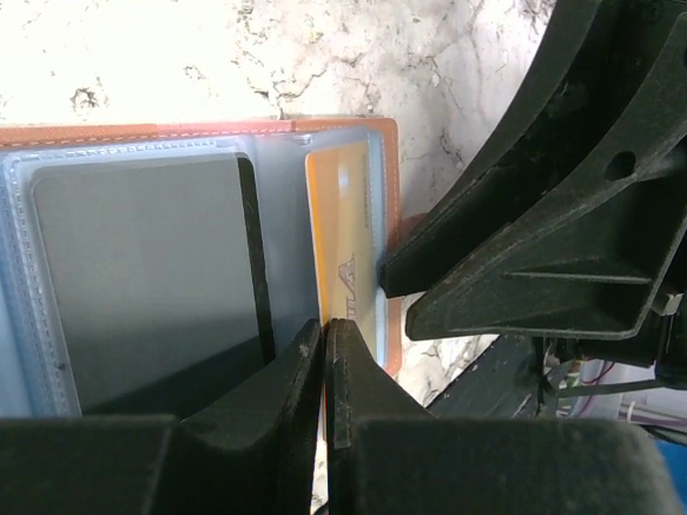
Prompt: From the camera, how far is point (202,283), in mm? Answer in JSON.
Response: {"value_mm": 131}

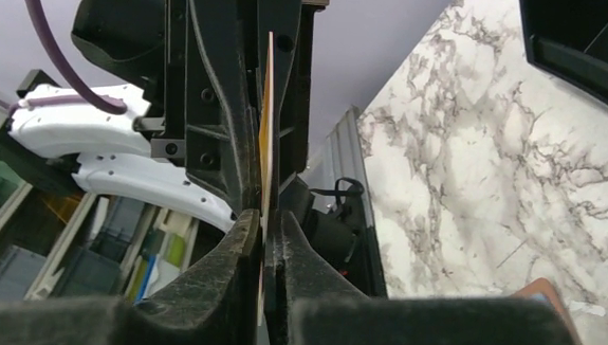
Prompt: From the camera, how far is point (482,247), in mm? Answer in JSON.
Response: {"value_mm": 379}

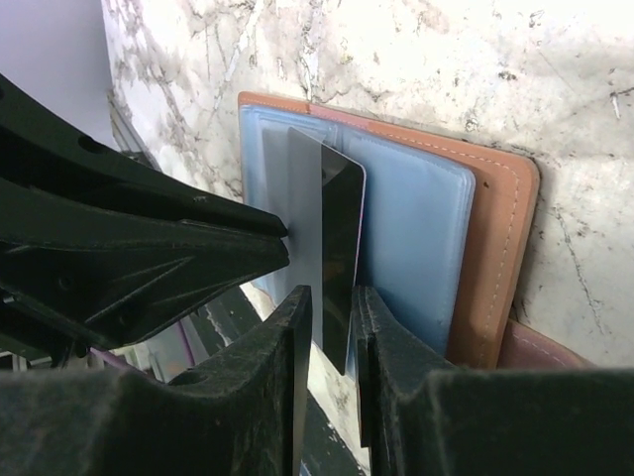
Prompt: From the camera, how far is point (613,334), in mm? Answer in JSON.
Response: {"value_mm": 83}

